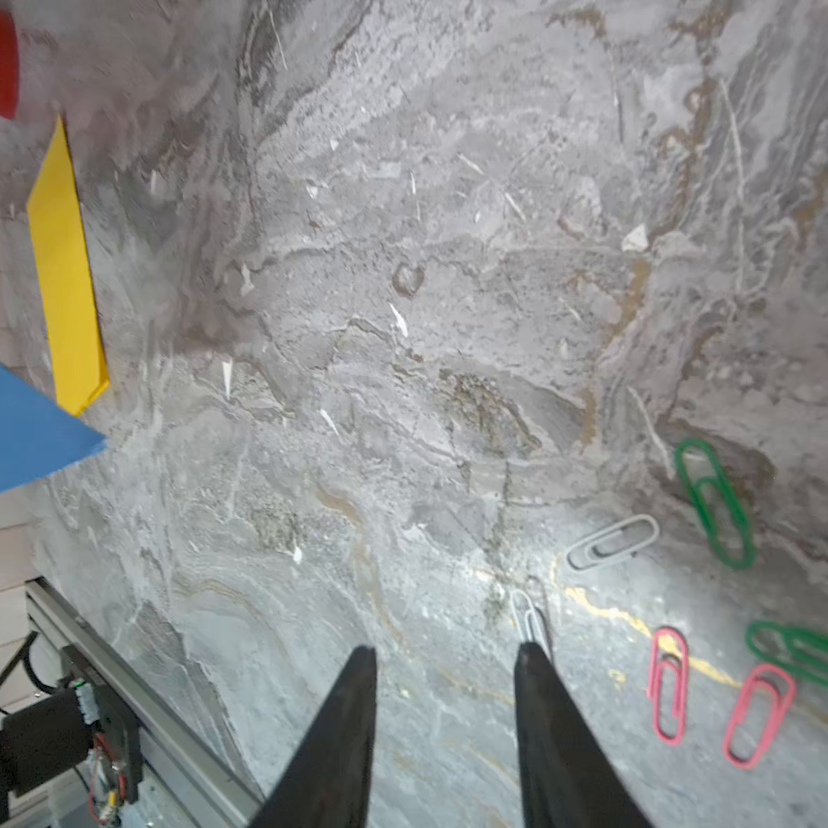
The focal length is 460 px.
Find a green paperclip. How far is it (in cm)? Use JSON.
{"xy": [804, 665], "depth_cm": 9.9}
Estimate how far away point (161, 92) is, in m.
0.266
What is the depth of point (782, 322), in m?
0.097
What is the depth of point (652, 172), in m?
0.110
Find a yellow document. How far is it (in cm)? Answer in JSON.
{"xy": [55, 205], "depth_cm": 40.8}
